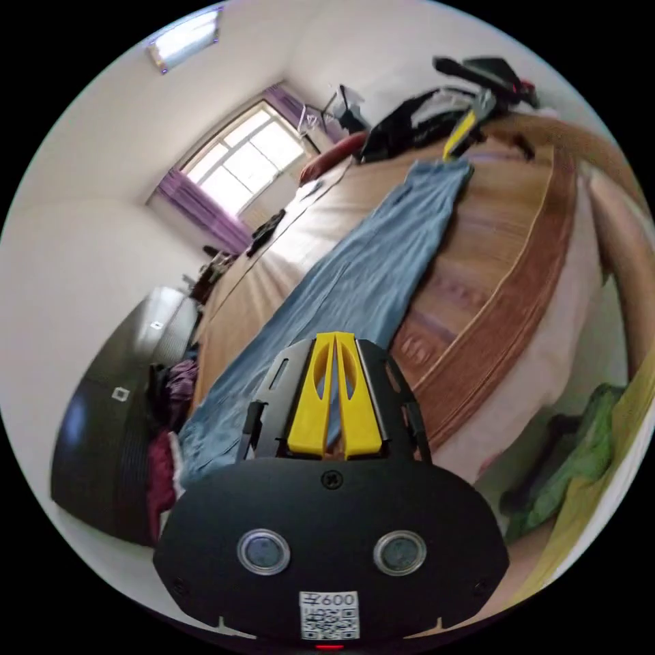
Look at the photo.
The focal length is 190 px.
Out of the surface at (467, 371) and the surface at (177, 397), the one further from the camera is the surface at (177, 397).
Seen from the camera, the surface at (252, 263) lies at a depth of 1846 millimetres.
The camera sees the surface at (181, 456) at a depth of 754 millimetres.
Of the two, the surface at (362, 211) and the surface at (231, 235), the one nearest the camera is the surface at (362, 211).
